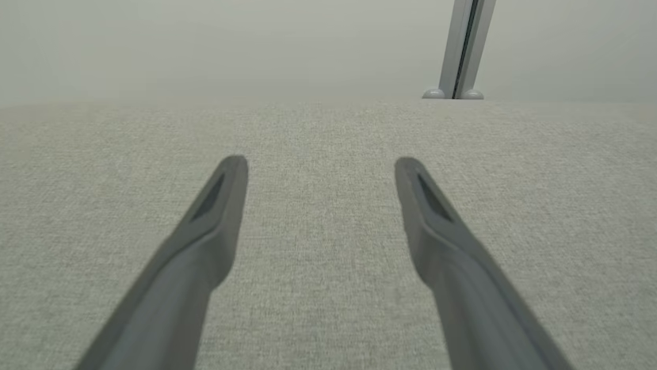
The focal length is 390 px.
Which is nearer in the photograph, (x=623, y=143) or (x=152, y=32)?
(x=623, y=143)

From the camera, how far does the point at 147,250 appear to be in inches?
8.79

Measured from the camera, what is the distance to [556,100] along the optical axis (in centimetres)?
69.5

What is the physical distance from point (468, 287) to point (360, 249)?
15.3 cm

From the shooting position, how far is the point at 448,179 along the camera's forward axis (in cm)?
27.0

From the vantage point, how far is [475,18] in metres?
0.613

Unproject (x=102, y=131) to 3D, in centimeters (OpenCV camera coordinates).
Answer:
(-19.8, -4.7, 33.7)

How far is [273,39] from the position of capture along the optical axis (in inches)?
24.87

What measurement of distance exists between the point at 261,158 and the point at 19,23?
631 millimetres

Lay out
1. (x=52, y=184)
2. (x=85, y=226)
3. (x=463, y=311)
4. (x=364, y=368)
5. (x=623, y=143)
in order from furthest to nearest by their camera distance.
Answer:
(x=623, y=143) > (x=52, y=184) > (x=85, y=226) > (x=364, y=368) > (x=463, y=311)

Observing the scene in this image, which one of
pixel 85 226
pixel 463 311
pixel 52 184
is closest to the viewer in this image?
pixel 463 311

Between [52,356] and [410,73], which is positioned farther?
[410,73]

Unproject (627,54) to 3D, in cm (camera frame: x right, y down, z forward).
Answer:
(52.0, -22.5, 63.2)

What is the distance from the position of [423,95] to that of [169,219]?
55.5 centimetres

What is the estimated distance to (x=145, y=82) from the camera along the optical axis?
0.687 metres

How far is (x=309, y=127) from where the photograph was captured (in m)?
0.334

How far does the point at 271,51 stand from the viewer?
25.38 inches

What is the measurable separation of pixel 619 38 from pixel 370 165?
0.618 m

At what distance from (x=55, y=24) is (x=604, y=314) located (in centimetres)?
80.6

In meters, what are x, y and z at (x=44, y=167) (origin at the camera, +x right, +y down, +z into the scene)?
(-0.215, -0.013, 0.292)

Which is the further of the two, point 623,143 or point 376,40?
point 376,40

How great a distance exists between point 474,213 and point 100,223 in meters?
0.231

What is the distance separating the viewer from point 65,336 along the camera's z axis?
0.186 metres
